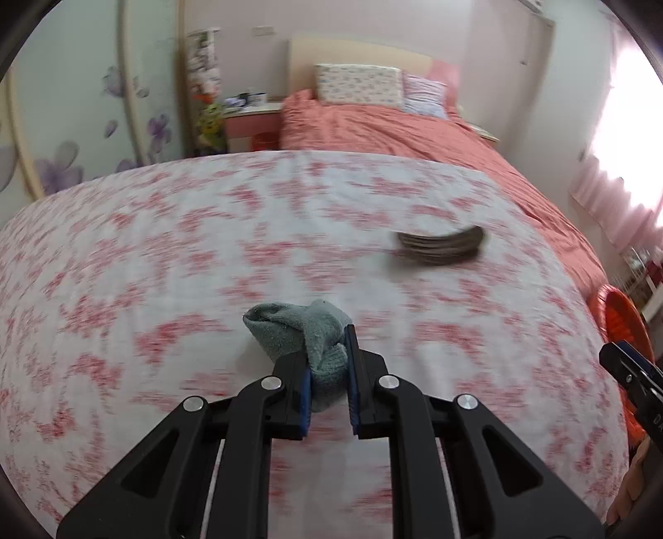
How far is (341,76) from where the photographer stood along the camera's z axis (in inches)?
58.67

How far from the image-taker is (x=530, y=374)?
146 mm

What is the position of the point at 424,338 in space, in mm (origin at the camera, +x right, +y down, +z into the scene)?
(66, 48, 166)

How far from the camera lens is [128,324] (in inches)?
5.80

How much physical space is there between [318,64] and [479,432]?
218.6cm

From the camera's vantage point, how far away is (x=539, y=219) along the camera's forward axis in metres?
0.844

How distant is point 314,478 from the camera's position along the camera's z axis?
0.103 meters

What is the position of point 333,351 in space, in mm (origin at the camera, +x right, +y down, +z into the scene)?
(1, 35, 108)

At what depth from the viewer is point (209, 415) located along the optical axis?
6.3 centimetres

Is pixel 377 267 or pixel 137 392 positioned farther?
pixel 377 267

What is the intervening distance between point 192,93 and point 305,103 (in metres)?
0.971

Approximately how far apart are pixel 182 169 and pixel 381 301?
1.078 feet

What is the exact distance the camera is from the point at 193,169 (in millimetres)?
306

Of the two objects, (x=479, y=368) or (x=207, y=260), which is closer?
(x=479, y=368)

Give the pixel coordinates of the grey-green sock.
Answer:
[305, 332]

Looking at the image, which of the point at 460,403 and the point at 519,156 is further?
the point at 519,156

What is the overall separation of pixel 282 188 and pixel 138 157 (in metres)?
1.491

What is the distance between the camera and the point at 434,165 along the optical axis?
371 mm
